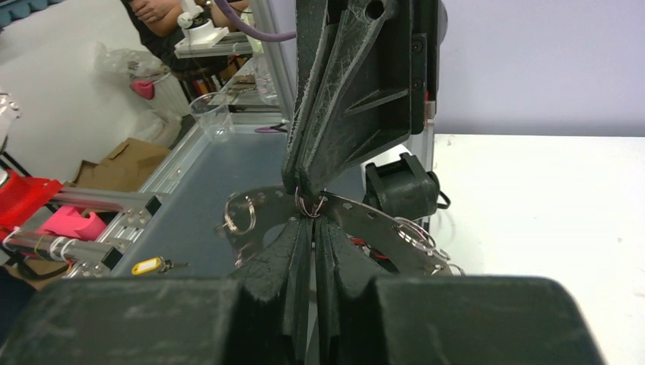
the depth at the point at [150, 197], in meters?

0.638

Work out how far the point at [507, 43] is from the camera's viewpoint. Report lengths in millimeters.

526

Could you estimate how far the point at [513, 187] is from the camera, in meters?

0.529

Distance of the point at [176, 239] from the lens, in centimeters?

58.2

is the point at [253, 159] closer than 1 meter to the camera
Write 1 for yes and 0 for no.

1

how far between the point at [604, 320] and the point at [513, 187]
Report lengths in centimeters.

21.8

